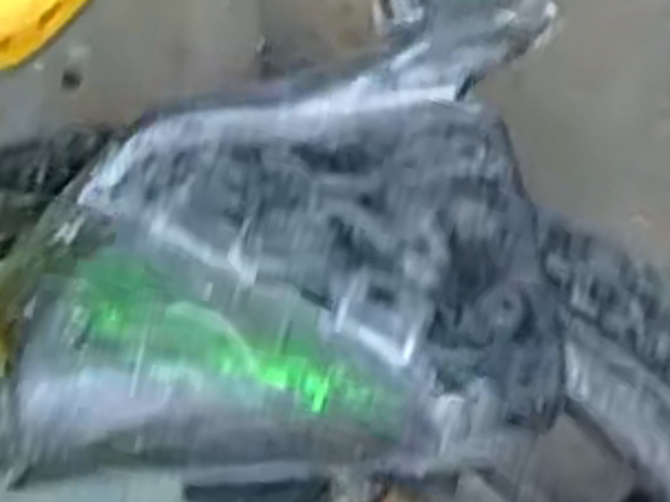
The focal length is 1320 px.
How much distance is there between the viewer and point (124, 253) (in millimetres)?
465

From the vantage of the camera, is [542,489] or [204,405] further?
[542,489]

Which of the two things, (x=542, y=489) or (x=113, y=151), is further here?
(x=542, y=489)

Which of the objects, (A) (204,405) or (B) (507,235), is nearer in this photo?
(A) (204,405)

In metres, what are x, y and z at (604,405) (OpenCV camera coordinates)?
(0.104, 0.060, 0.526)

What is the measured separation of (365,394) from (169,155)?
0.381 ft

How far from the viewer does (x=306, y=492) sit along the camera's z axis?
0.719 m

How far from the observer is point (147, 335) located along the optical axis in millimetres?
451

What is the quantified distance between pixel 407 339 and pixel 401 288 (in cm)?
1.9

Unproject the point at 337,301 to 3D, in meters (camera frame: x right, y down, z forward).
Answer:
(0.001, 0.018, 0.486)

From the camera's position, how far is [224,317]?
1.519 ft

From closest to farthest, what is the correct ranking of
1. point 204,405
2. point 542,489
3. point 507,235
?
1. point 204,405
2. point 507,235
3. point 542,489

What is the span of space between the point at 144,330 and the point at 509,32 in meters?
0.204

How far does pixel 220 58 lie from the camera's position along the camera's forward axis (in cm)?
82.1

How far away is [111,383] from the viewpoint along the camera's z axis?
44.6 centimetres

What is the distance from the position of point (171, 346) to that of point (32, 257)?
0.062 metres

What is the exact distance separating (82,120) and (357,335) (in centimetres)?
36.9

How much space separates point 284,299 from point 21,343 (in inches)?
3.74

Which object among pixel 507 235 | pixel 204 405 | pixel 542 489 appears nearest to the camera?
pixel 204 405

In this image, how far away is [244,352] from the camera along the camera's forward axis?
461 millimetres

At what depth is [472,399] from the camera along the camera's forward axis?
502 millimetres

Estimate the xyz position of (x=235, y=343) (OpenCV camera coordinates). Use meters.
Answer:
(-0.035, 0.032, 0.462)

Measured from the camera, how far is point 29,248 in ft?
1.543
